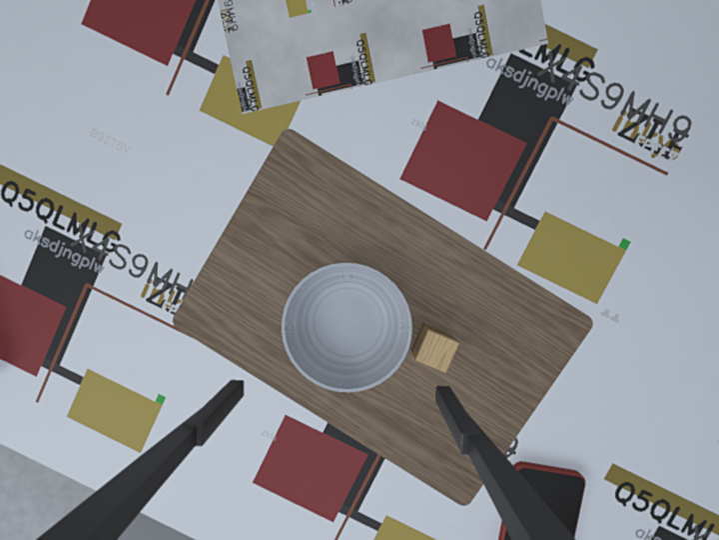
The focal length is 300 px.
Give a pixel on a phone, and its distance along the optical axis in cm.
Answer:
(554,491), 29.3 cm

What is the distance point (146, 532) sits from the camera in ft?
4.05

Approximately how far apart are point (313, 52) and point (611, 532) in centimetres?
56.2

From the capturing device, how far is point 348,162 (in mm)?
290

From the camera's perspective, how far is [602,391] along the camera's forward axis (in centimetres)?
29.5

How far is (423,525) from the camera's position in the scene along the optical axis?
0.31 metres

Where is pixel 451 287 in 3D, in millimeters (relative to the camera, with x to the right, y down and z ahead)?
(91, 17, 293)

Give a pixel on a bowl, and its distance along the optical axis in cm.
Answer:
(347,327), 29.4 cm

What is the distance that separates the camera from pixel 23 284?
30.6cm

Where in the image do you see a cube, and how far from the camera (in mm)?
[434, 347], 266 mm

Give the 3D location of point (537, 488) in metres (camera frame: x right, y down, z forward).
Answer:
(0.176, 0.215, 0.293)

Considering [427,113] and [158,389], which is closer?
[427,113]

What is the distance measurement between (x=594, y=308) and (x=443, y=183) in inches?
7.53

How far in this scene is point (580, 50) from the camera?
278mm

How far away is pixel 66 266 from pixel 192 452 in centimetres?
23.1

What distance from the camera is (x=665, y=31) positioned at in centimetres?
27.5

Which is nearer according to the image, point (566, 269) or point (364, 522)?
point (566, 269)

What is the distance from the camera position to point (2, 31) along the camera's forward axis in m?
0.29

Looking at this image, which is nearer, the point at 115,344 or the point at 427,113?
the point at 427,113

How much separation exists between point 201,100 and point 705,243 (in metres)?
0.51
